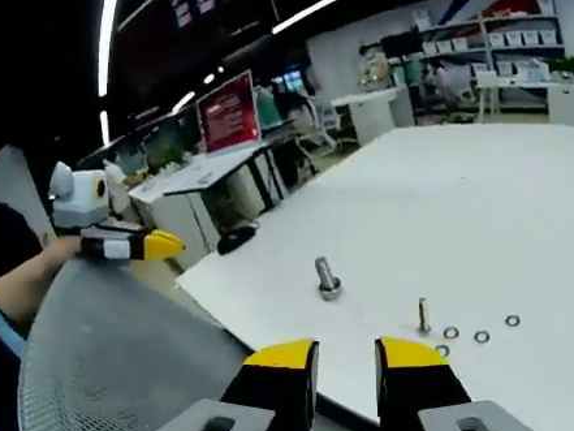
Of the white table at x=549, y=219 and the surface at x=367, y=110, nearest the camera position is the white table at x=549, y=219.
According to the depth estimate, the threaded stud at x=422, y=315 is 0.27m from the camera.
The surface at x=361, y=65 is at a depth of 5.51m.
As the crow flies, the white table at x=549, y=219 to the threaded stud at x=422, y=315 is 0.34m.
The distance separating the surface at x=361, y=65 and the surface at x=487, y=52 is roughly 2.88m.
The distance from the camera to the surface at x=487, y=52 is 3.46m.
